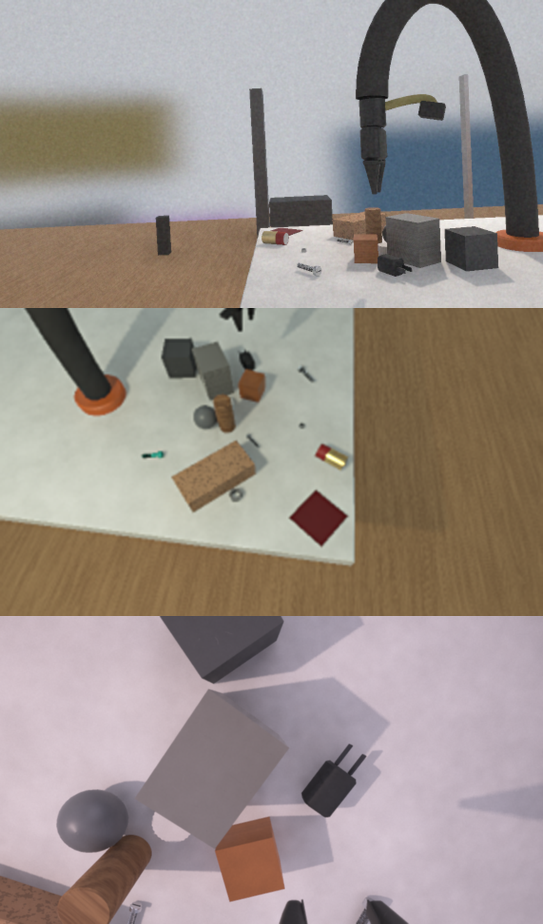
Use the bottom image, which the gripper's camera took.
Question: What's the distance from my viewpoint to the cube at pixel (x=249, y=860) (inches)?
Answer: It's 8.2in away.

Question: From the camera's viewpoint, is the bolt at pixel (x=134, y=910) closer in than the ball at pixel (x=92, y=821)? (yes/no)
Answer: No

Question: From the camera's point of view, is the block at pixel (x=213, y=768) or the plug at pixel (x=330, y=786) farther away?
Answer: That's the plug.

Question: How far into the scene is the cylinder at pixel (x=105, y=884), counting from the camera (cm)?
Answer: Around 17.9cm.

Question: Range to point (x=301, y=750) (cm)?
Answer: About 23.3cm from the camera.

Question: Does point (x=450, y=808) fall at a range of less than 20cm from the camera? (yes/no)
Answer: No

